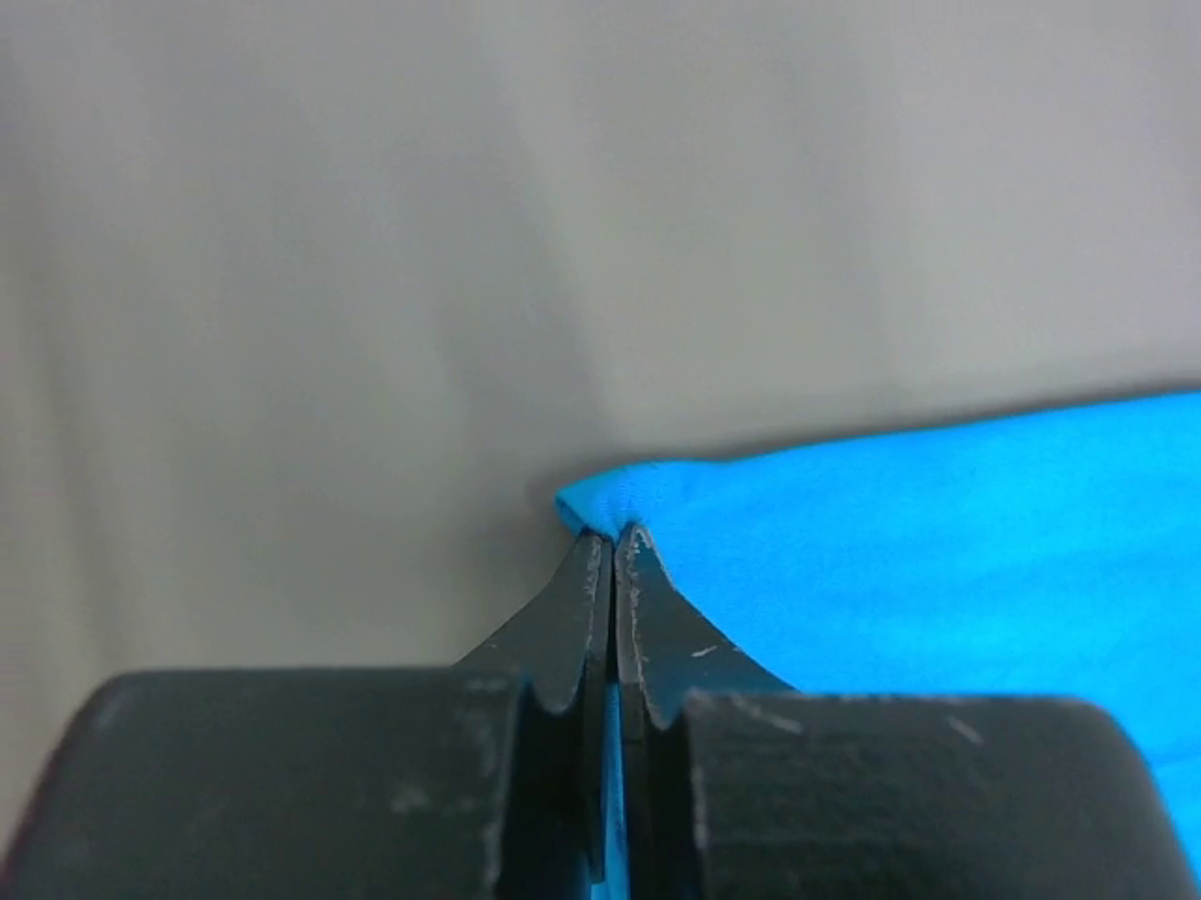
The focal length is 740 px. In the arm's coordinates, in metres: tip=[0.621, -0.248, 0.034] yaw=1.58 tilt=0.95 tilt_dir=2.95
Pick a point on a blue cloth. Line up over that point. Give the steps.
Blue cloth: at (1006, 554)
Where the gripper would land: (613, 545)
Error right in the picture ≈ 0.095 m
Error up in the picture ≈ -0.004 m
Picture right, in the arm's axes = (cos(yaw), sin(yaw)) = (cos(1.58), sin(1.58)) = (-0.009, 1.000)
Picture up, in the arm's axes = (-sin(yaw), cos(yaw)) = (-1.000, -0.009)
Move = error right * picture right + error up * picture up = 0.095 * (-0.009, 1.000) + (-0.004) * (-1.000, -0.009) = (0.003, 0.095) m
Target = tip + move = (0.621, -0.248) + (0.003, 0.095) = (0.624, -0.153) m
Length of the move = sqrt(0.003^2 + 0.095^2) = 0.095 m
Already lined up (within 0.02 m)? 0.095 >= 0.02, so no
